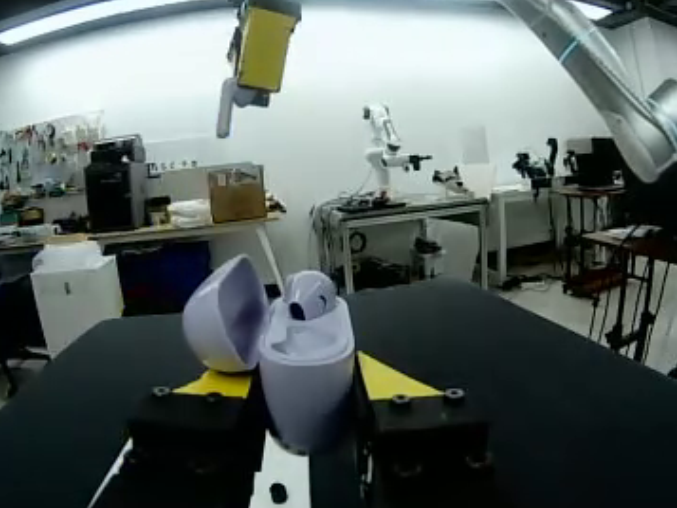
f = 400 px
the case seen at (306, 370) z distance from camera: 0.09 m
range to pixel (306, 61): 2.93 m
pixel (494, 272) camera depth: 3.22 m
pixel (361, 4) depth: 2.95 m
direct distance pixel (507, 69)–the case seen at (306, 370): 3.90 m
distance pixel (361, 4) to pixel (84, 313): 3.15 m
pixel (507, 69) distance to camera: 3.21 m
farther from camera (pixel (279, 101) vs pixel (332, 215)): pixel (279, 101)
